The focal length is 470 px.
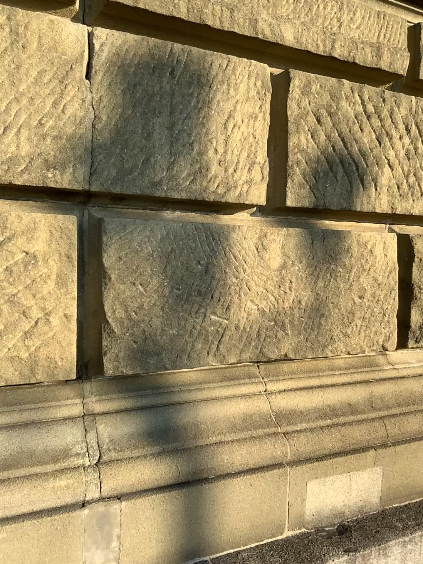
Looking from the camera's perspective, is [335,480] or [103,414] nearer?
[103,414]

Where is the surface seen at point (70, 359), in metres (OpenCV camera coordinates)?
(-0.39, 0.23, 1.32)

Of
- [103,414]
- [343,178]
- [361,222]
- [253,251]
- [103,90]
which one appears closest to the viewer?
[103,90]

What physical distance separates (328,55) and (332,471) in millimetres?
1396

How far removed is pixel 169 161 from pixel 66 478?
35.1 inches

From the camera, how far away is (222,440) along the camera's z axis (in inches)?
55.1

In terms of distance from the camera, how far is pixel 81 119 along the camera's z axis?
1238 millimetres

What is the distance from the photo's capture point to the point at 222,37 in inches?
57.7

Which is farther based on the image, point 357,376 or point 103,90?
point 357,376

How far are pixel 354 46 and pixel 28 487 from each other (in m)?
1.68

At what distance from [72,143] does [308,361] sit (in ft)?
3.57

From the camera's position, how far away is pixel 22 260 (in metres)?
1.19

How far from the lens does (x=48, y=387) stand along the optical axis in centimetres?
132

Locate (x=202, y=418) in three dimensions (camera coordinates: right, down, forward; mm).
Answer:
(-24, 436, 1433)

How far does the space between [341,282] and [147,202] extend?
2.44 ft

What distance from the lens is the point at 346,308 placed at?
5.52ft

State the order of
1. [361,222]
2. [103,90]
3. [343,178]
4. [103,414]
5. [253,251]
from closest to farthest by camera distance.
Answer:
[103,90] < [103,414] < [253,251] < [343,178] < [361,222]

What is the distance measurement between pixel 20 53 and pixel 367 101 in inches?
45.1

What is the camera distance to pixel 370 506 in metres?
1.63

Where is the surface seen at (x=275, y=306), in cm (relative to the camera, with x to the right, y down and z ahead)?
(21, 10, 154)

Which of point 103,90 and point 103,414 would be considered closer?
point 103,90

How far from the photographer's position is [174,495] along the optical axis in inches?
51.2

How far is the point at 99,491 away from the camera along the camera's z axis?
1.21 meters
